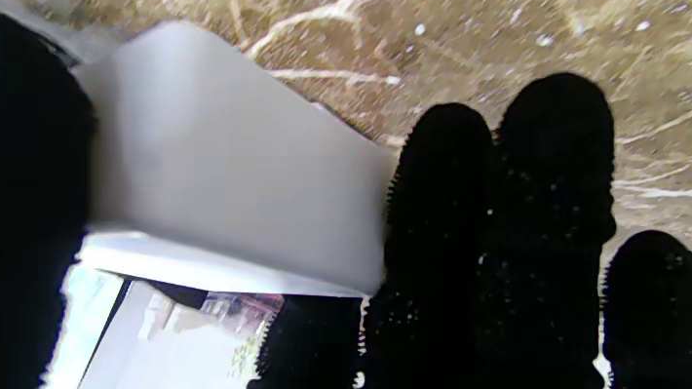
| more remote of the lid seen at (213, 169) and the point at (477, 50) | the point at (477, 50) |
| the point at (134, 381) observed depth | 109.4 centimeters |
| the point at (323, 53) range from camera | 26.1 centimeters |
| the point at (227, 341) observed depth | 96.2 centimeters |
| nearer to lens (the point at (195, 14) / the point at (177, 367)) | the point at (195, 14) |
